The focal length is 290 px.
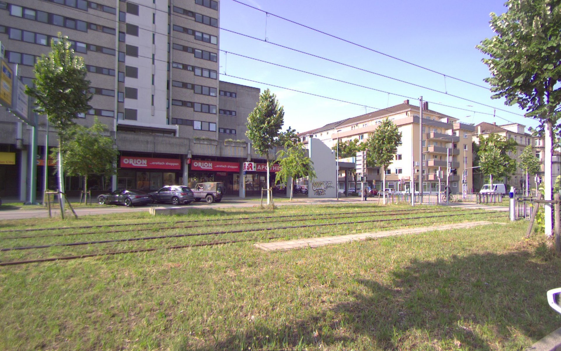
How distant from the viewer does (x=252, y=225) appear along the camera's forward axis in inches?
375

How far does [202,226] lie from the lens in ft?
29.6

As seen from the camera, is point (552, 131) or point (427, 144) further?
point (427, 144)

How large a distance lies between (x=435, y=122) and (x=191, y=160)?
52066 mm

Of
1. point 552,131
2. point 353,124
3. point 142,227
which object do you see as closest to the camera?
point 552,131

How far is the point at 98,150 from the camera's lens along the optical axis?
2412 centimetres

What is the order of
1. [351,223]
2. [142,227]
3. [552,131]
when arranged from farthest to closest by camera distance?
[351,223] > [142,227] > [552,131]

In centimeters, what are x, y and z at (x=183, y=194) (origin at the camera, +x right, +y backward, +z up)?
(-894, -2584, -146)

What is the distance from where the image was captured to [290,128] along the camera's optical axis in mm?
50280

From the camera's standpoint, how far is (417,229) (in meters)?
8.78

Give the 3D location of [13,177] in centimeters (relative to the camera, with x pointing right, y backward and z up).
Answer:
(-2809, -2999, 4)

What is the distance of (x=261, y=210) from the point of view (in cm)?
1442

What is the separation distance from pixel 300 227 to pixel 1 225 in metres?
9.22

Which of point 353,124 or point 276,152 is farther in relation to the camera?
point 353,124

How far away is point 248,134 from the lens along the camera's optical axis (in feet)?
56.4

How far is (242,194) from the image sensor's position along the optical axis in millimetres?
36973

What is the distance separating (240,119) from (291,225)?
166 ft

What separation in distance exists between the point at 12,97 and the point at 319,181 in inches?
1311

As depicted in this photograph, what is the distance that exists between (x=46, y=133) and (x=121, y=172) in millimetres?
12604

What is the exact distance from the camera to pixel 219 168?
41.2 m

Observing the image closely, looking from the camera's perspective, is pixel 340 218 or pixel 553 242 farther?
pixel 340 218

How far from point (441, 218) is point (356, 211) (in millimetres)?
3734

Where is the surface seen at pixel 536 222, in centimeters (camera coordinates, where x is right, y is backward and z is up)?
(573, -648, -96)
